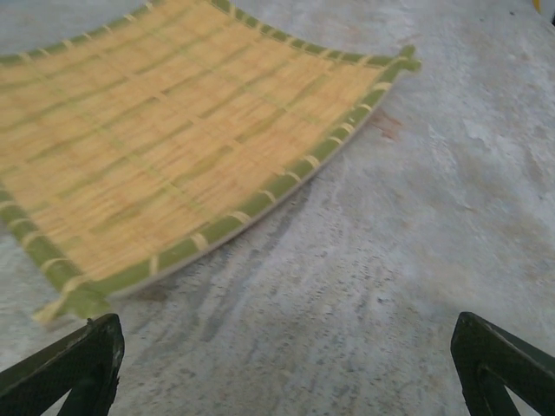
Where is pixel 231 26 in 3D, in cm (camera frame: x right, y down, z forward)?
(-3.8, -14.0, 25.9)

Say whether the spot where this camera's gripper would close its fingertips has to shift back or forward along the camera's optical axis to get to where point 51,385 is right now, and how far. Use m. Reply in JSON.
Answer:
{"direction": "back", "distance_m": 0.027}

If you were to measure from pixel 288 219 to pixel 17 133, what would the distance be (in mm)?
158

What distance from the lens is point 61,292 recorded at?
109 mm

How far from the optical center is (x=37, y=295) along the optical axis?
0.451ft

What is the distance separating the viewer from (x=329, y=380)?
119 mm

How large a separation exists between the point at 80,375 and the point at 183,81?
18.9 centimetres

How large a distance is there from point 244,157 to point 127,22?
0.174 meters

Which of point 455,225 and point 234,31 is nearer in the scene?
point 455,225

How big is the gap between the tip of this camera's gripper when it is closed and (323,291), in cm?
4.7

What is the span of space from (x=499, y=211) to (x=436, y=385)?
0.306ft

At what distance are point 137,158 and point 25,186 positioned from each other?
0.053 m

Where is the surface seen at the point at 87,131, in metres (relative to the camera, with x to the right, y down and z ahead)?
(-0.109, -0.043, 0.189)

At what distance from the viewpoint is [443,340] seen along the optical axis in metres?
0.128

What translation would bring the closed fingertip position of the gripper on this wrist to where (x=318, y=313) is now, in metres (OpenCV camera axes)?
(0.013, 0.007, 0.039)

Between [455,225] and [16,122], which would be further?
[16,122]

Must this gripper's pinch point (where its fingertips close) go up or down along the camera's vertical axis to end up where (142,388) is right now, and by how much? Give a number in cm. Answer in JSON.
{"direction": "down", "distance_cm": 2.8}

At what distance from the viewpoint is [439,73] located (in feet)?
0.786

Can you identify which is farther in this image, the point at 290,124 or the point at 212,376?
the point at 290,124

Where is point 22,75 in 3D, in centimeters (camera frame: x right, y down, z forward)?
(-16.5, -8.5, 21.4)

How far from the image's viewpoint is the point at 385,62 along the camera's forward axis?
20.0 cm

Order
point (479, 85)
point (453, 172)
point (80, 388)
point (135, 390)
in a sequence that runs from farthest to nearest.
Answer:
point (479, 85)
point (453, 172)
point (135, 390)
point (80, 388)

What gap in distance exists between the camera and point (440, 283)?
142 millimetres

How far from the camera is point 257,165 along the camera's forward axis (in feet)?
0.561

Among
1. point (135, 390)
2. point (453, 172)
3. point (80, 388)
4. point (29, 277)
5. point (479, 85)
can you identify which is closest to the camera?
point (80, 388)

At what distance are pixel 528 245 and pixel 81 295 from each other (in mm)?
182

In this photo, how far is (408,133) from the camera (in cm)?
20.0
